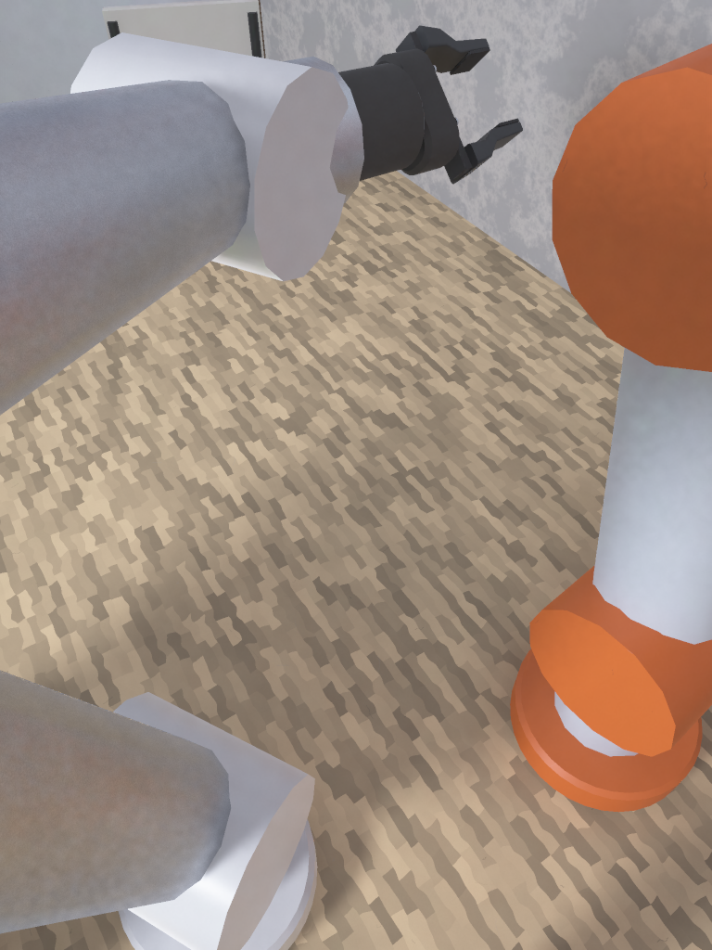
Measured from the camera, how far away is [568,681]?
47.8 cm

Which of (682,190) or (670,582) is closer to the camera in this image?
(682,190)

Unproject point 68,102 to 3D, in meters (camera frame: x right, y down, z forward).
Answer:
(-0.096, -0.124, 0.243)

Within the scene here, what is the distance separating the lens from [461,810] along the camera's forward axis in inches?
21.61

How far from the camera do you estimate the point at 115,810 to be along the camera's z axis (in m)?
0.251

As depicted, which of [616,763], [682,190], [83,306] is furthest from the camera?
[616,763]

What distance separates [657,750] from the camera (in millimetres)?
436

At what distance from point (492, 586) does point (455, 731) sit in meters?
0.144

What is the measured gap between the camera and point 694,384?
309 millimetres

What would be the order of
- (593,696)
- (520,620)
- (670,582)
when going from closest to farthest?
(670,582), (593,696), (520,620)

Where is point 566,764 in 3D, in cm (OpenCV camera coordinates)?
(15.5, 21.3, 53.5)

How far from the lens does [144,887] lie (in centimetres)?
29.5

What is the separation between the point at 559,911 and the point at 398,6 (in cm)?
110.0

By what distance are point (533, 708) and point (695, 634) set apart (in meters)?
0.185

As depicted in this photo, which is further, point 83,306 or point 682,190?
point 682,190

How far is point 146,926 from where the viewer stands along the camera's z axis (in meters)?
0.472

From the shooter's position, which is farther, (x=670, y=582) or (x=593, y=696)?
(x=593, y=696)

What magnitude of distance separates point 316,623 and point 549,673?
23.1 cm

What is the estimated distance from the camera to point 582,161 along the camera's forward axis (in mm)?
275

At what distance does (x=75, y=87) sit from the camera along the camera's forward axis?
14.06 inches

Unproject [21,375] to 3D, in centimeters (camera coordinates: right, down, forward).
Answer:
(-8.8, -2.6, 19.1)

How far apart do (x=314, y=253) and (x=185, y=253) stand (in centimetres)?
14.1

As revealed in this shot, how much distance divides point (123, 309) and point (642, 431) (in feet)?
0.783
